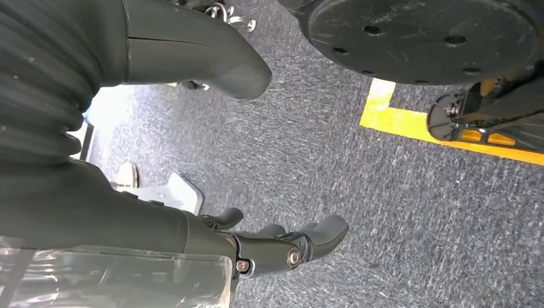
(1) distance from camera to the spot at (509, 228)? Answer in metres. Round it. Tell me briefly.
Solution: 0.49 meters from the camera.
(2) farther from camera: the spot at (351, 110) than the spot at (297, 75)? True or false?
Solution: False
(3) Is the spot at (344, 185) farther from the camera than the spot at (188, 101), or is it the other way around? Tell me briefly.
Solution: Looks like the spot at (188, 101).
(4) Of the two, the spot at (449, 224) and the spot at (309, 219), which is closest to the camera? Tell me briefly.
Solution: Closer: the spot at (449, 224)
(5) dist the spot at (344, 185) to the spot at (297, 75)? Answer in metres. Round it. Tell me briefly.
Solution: Around 0.38 meters.
